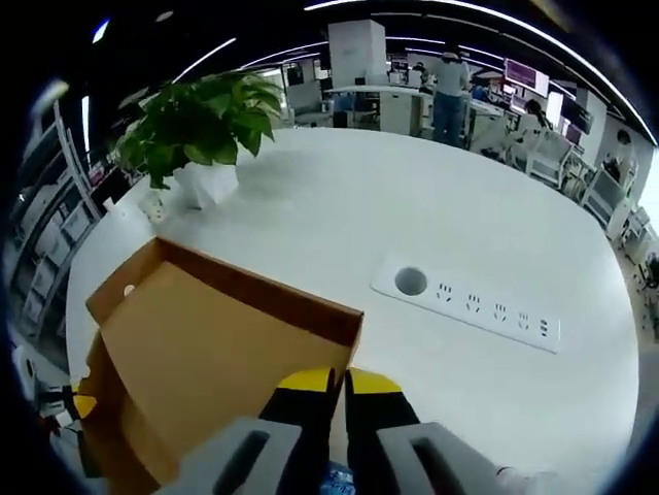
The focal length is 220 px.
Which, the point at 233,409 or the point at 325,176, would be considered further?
the point at 325,176

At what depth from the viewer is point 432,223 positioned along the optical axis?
328 millimetres

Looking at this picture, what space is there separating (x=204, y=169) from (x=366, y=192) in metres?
0.337

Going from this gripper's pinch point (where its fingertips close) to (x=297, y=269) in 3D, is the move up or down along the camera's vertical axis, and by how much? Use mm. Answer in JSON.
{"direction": "up", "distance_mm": 51}

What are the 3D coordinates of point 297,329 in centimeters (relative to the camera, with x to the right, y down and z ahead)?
(-3.4, 5.1, 17.0)

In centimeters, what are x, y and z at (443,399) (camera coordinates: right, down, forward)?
(10.3, 13.2, 16.8)

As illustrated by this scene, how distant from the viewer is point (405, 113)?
212.4cm

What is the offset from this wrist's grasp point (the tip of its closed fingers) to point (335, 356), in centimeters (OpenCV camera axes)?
(-1.4, 1.2, 2.6)

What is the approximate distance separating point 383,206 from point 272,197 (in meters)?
0.223

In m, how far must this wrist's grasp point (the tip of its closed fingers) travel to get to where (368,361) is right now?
0.090

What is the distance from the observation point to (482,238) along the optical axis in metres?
0.299

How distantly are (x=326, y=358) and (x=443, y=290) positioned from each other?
0.173m

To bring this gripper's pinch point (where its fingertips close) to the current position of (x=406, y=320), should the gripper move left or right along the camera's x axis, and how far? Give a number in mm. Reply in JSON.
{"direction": "right", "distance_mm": 64}

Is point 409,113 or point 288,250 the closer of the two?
point 288,250

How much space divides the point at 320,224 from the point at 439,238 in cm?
18.8

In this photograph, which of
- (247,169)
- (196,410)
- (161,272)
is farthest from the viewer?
(247,169)

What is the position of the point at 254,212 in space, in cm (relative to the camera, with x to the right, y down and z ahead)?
(-16.1, -10.2, 38.7)

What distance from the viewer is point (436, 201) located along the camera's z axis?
366 mm

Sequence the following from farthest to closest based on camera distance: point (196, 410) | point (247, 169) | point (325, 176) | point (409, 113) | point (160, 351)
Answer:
point (409, 113)
point (247, 169)
point (325, 176)
point (160, 351)
point (196, 410)

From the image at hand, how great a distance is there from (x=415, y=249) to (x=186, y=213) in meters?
0.512

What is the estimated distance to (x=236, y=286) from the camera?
0.180m

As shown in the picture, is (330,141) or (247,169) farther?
(330,141)

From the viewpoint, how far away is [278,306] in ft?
0.552

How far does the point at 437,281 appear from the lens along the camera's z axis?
0.259 meters

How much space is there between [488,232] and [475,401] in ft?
0.897

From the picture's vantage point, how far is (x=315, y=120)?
269.2 centimetres

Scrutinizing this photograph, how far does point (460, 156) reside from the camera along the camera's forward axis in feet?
1.710
